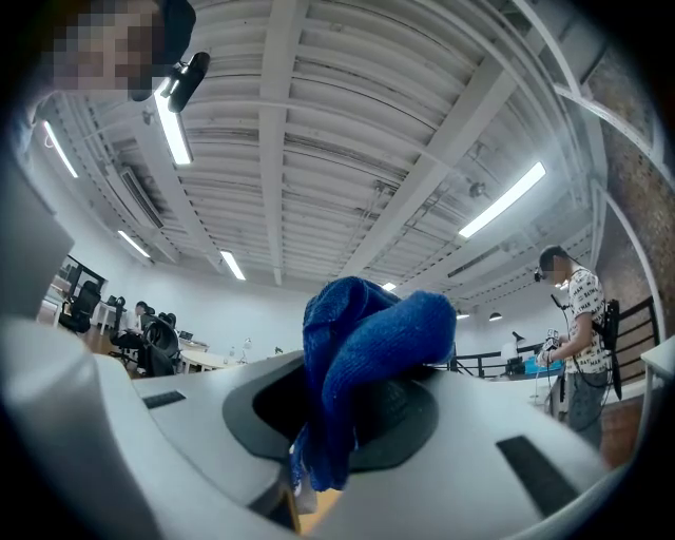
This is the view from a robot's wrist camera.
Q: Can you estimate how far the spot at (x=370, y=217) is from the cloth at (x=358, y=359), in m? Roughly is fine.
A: 2.32 m
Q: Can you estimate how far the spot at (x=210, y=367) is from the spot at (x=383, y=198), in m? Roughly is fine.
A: 2.84 m
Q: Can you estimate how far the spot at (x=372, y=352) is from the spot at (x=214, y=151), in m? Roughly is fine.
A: 2.39 m
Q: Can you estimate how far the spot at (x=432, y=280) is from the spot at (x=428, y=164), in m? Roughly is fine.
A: 2.43 m
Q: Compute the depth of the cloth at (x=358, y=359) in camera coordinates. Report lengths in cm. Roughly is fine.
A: 7 cm
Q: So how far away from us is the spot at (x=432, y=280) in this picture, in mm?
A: 3001 mm
